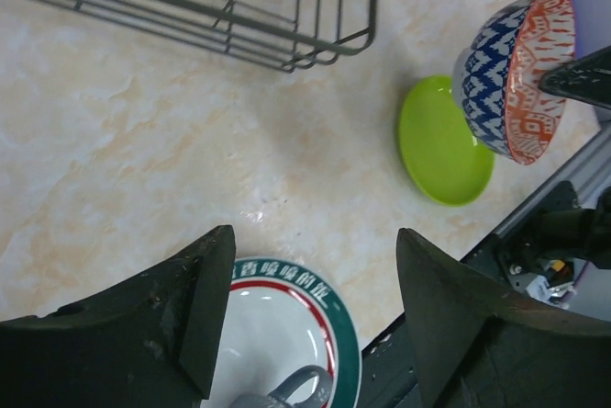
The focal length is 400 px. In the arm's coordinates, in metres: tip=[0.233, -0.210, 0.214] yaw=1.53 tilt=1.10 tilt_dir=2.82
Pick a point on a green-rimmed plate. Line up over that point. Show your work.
Green-rimmed plate: pixel (288, 329)
Spot straight below the gripper: (196, 245)
Gap right in the picture ≈ 0.082 m
Gap up in the picture ≈ -0.072 m
Picture right, in the arm's axes = (cos(yaw), sin(yaw)) = (cos(1.53), sin(1.53)) = (0.041, 0.999)
Picture up, in the arm's axes = (-sin(yaw), cos(yaw)) = (-0.999, 0.041)
Move = gap right * picture right + gap up * picture up = 0.082 * (0.041, 0.999) + (-0.072) * (-0.999, 0.041) = (0.075, 0.079) m
Goal = tip + move = (0.233, -0.210) + (0.075, 0.079) = (0.308, -0.131) m
Distance to move = sqrt(0.075^2 + 0.079^2) = 0.109 m
Lined up already (within 0.02 m)? 0.109 >= 0.02, so no
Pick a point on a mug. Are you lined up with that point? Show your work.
Mug: pixel (285, 390)
Spot straight below the gripper: (196, 245)
Gap right in the picture ≈ 0.068 m
Gap up in the picture ≈ -0.111 m
Picture right, in the arm's axes = (cos(yaw), sin(yaw)) = (cos(1.53), sin(1.53)) = (0.041, 0.999)
Picture up, in the arm's axes = (-sin(yaw), cos(yaw)) = (-0.999, 0.041)
Move = gap right * picture right + gap up * picture up = 0.068 * (0.041, 0.999) + (-0.111) * (-0.999, 0.041) = (0.114, 0.063) m
Goal = tip + move = (0.233, -0.210) + (0.114, 0.063) = (0.347, -0.147) m
Distance to move = sqrt(0.114^2 + 0.063^2) = 0.130 m
Lined up (within 0.02 m)? 0.130 >= 0.02, so no
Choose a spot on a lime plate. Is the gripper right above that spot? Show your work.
Lime plate: pixel (448, 160)
Spot straight below the gripper: (196, 245)
Gap right in the picture ≈ 0.283 m
Gap up in the picture ≈ 0.102 m
Picture right, in the arm's axes = (cos(yaw), sin(yaw)) = (cos(1.53), sin(1.53)) = (0.041, 0.999)
Picture up, in the arm's axes = (-sin(yaw), cos(yaw)) = (-0.999, 0.041)
Move = gap right * picture right + gap up * picture up = 0.283 * (0.041, 0.999) + 0.102 * (-0.999, 0.041) = (-0.090, 0.287) m
Goal = tip + move = (0.233, -0.210) + (-0.090, 0.287) = (0.143, 0.077) m
Distance to move = sqrt((-0.090)^2 + 0.287^2) = 0.301 m
Lined up (within 0.02 m)? 0.301 >= 0.02, so no
